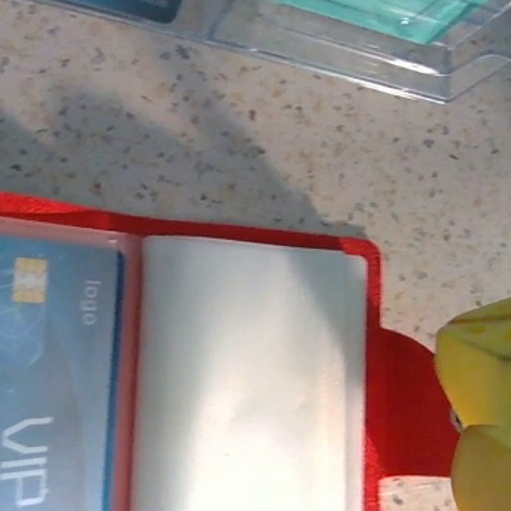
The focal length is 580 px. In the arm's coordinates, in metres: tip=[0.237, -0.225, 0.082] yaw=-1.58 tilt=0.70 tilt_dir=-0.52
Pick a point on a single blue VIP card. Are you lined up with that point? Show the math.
Single blue VIP card: pixel (12, 392)
Going straight down, the gripper lands at: (93, 401)
Gap right in the picture ≈ -0.020 m
Gap up in the picture ≈ 0.003 m
Picture right, in the arm's axes = (cos(yaw), sin(yaw)) = (cos(-1.58), sin(-1.58)) = (-0.009, -1.000)
Picture up, in the arm's axes = (-sin(yaw), cos(yaw)) = (1.000, -0.009)
Move = gap right · picture right + gap up · picture up = -0.020 · (-0.009, -1.000) + 0.003 · (1.000, -0.009) = (0.003, 0.020) m
New position = tip + move = (0.237, -0.225) + (0.003, 0.020) = (0.240, -0.205) m
Distance to move = √(0.003² + 0.020²) = 0.02022 m
Lined up (within 0.02 m)? 0.02022 ≥ 0.02, so no
